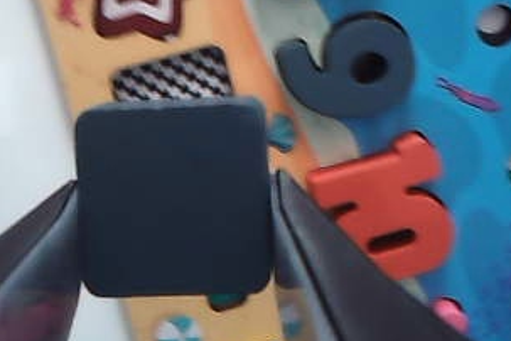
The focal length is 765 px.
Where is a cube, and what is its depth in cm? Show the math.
Location: (174, 196)
Edges: (173, 103), (178, 295)
Size in the image = sqrt((178 - 173)^2 + (295 - 103)^2) = 192 px
Physical size ≈ 3.1 cm
Distance from the camera = focal length * physical size / size in the image = 765 * 3.1 / 192 = 12.4 cm
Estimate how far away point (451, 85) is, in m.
0.22
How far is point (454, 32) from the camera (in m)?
0.22
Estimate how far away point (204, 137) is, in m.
0.12
